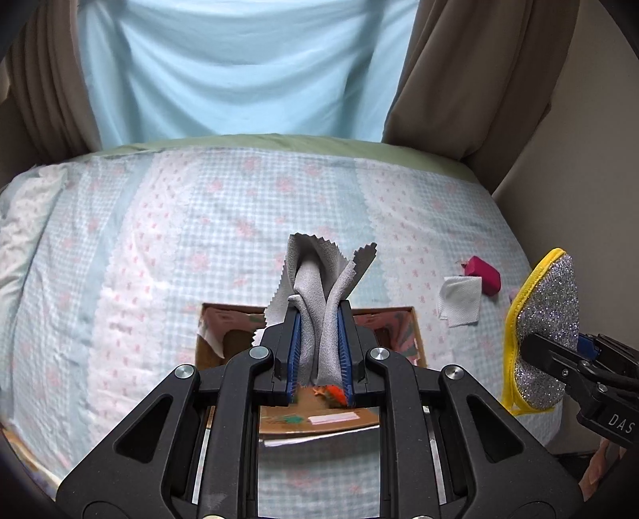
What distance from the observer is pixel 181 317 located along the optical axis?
0.377 m

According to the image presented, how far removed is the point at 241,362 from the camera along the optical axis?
0.071 m

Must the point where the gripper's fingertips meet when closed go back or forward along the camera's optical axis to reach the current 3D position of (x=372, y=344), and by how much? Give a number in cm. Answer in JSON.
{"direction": "back", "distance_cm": 4.4}

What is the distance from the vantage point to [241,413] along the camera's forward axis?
0.051 metres

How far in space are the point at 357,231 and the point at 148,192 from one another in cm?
53.8

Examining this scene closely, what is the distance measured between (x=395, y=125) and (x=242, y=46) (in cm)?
60.7

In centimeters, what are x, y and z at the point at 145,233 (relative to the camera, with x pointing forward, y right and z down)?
(45.2, -39.1, -2.5)

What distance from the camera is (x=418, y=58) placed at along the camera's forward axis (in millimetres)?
540

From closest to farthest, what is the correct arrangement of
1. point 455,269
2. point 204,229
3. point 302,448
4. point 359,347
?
1. point 359,347
2. point 302,448
3. point 204,229
4. point 455,269

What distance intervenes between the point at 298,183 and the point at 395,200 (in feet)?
0.830

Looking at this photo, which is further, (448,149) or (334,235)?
(448,149)

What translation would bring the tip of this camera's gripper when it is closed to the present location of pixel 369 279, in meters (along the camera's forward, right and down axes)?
(0.355, 0.100, 0.035)

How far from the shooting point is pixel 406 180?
0.668 meters

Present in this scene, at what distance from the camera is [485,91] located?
0.543 meters

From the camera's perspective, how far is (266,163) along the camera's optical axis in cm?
61.2

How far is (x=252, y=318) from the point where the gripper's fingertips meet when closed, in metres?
0.236

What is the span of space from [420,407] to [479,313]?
55.4 centimetres

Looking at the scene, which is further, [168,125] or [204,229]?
[168,125]

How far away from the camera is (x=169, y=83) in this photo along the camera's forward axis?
646 millimetres

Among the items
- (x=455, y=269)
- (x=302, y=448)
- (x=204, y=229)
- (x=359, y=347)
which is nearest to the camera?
(x=359, y=347)

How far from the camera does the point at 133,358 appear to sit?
0.311 meters

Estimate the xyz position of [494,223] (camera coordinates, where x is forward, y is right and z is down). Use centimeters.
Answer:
(64.4, 56.1, -6.9)

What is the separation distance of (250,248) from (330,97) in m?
0.695

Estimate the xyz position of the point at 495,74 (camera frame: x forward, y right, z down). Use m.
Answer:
(0.479, 0.548, -0.532)

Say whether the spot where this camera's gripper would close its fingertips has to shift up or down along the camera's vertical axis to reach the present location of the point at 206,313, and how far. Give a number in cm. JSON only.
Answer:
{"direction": "down", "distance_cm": 6.0}

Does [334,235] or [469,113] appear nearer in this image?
[334,235]

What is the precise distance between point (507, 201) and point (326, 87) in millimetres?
870
